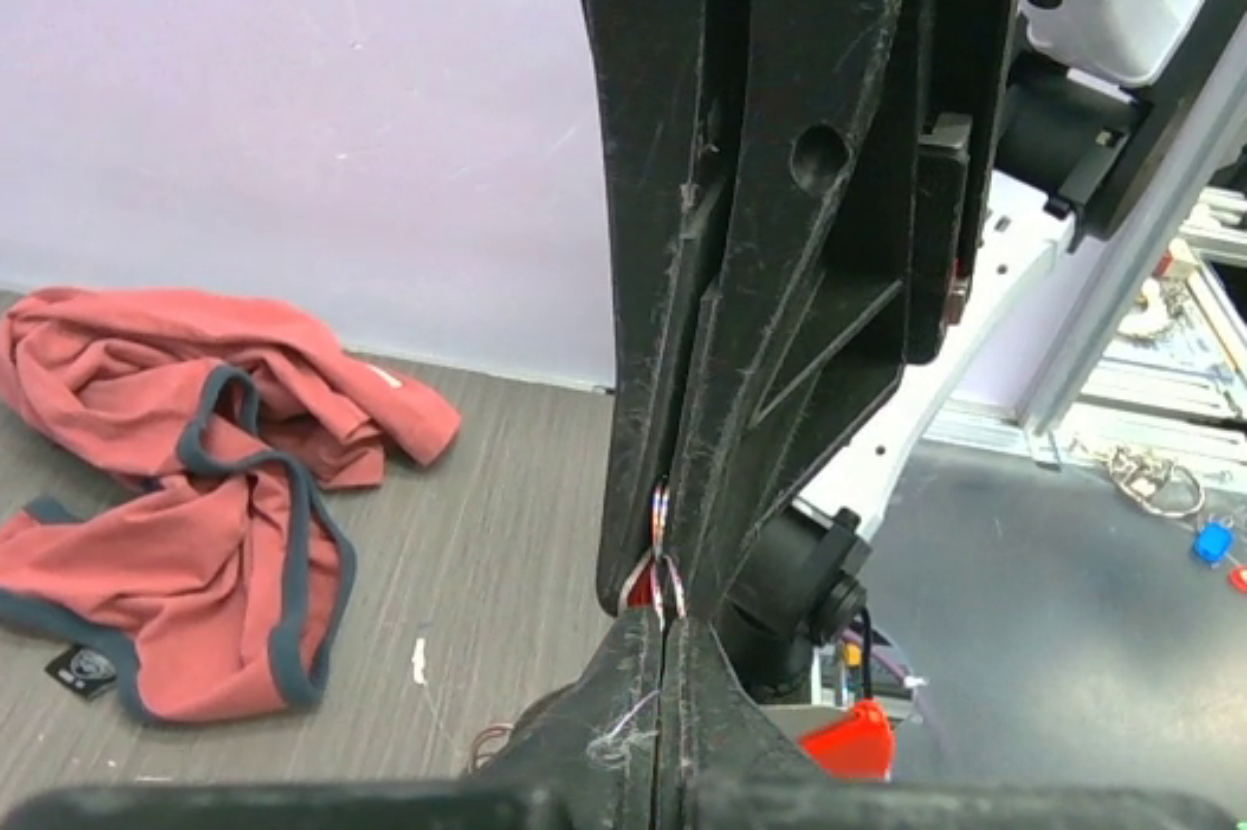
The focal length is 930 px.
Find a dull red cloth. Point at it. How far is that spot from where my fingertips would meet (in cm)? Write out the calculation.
Where the fingertips would meet: at (655, 632), depth ≈ 14.9 cm
Dull red cloth: at (225, 405), depth ≈ 58.5 cm
Ahead = object depth − fingertip depth = 58.5 − 14.9 = 43.6 cm
Right of the fingertips ≈ -27.9 cm
Down from the fingertips ≈ -9.4 cm
Straight-line distance = √(ahead² + right² + down²) = √(43.6² + (-27.9)² + (-9.4)²) = 52.6 cm
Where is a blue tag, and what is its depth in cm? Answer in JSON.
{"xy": [1215, 540], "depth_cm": 73.2}
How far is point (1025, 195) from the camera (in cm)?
45.7
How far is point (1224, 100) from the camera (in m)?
0.605
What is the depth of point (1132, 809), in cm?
3.5
